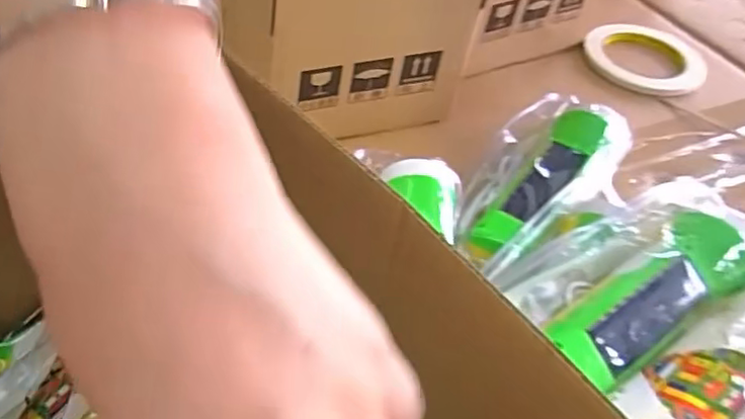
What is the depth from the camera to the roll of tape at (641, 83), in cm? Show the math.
Edge pixels: (582, 42), (707, 78)
Physical size across the line of sight: about 13.0 cm
Size in the image = sqrt((707 - 582)^2 + (78 - 42)^2) = 130 px
Focal length: about 630 px
Distance = focal length * physical size / size in the image = 630 * 13.0 / 130 = 63.0 cm
